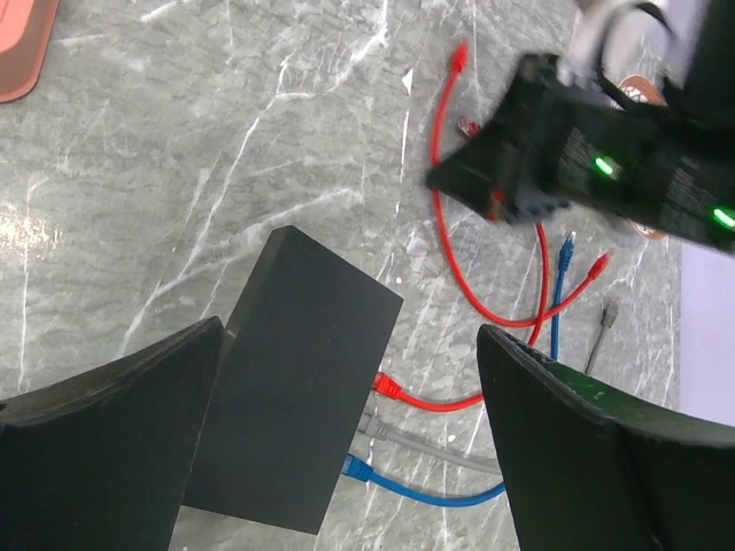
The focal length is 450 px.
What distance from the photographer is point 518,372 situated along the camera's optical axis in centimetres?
10.9

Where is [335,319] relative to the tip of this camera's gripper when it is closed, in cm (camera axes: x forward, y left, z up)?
(13.1, 1.3, -0.8)

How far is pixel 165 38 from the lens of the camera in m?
0.250

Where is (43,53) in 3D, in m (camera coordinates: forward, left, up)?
(0.214, 0.155, 0.108)

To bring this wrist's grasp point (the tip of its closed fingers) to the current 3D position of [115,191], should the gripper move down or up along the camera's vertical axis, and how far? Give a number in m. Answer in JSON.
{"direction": "up", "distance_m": 0.063}

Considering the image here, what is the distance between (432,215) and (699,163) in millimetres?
196

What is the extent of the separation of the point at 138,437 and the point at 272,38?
273mm

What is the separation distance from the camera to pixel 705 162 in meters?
0.199

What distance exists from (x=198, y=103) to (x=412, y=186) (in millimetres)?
171

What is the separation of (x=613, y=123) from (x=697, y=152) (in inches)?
1.70

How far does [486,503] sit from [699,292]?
566mm

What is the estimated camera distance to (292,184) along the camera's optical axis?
0.967 ft

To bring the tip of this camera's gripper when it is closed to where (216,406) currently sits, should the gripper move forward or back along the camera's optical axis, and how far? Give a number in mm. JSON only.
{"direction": "forward", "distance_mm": 85}

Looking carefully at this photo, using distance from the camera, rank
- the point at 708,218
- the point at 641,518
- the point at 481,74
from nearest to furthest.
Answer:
the point at 641,518, the point at 708,218, the point at 481,74

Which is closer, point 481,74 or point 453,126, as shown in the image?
point 453,126

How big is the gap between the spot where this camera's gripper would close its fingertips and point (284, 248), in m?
0.124

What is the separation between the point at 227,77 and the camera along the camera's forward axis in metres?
0.271

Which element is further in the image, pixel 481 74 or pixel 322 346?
pixel 481 74

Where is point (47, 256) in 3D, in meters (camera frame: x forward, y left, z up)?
(0.213, 0.153, 0.011)

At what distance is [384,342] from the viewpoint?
0.302m

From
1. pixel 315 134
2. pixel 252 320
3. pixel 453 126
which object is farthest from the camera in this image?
pixel 453 126

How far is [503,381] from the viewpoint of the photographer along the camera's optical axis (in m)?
0.120

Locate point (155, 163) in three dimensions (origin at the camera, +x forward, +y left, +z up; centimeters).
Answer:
(24.5, 11.5, 6.3)

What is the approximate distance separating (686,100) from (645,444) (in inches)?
7.66

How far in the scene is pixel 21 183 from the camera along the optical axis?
0.209 meters

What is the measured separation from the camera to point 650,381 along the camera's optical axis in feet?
2.032

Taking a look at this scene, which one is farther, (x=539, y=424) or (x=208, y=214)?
(x=208, y=214)
